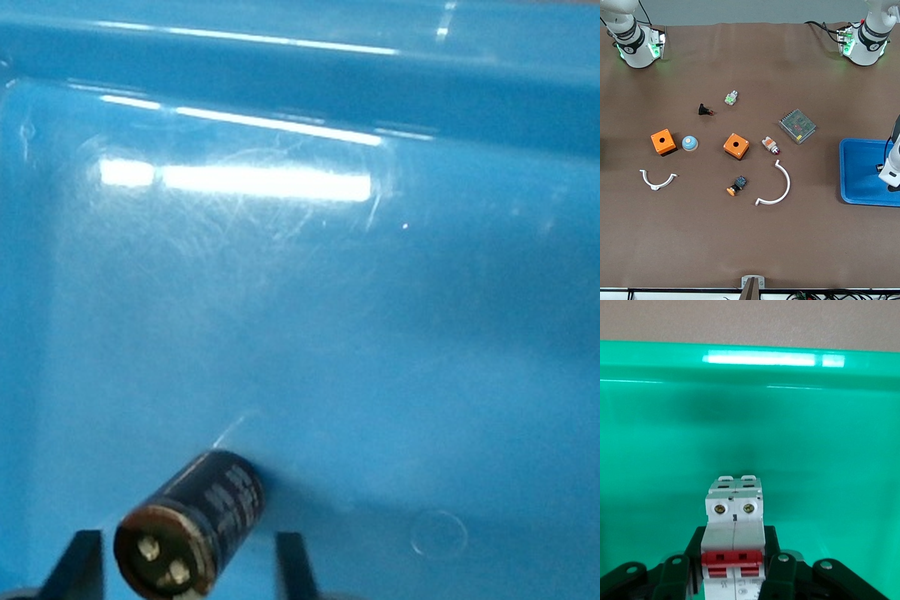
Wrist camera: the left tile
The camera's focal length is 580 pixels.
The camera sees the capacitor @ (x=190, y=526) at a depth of 14.7 centimetres.
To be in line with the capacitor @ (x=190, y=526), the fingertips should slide 0.2 centimetres to the right.
